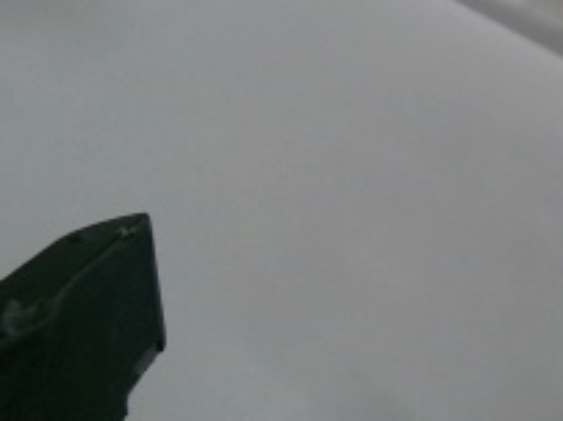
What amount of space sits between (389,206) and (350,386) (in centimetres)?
7.0

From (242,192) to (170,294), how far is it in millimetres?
48

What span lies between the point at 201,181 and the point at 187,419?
0.094 metres

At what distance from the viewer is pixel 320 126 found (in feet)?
0.843

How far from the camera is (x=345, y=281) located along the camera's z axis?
0.212 m

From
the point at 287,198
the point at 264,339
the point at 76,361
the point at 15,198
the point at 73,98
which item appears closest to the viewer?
the point at 76,361

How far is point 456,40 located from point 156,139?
14.3 centimetres

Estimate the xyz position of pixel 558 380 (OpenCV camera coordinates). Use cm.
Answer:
(8.7, 5.4, 17.8)

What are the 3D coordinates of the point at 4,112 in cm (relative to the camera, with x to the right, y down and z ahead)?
(-11.8, -4.3, 29.1)

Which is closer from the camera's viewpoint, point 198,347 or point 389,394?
point 389,394

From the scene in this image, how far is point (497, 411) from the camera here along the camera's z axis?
0.579 feet

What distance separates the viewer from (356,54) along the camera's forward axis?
0.919 feet

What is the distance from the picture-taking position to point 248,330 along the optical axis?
208mm

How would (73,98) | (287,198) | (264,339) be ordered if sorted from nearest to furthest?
1. (264,339)
2. (287,198)
3. (73,98)

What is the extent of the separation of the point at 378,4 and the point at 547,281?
0.171 meters

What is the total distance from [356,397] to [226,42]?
184mm

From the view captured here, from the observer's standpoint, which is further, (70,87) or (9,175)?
(70,87)

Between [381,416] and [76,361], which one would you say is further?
[381,416]

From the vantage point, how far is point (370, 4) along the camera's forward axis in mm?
301

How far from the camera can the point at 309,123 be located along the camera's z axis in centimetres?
25.9

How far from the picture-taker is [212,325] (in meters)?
0.212

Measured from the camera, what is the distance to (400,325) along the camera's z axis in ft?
0.651

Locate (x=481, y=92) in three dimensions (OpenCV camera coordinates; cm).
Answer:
(8.7, -5.2, 25.3)
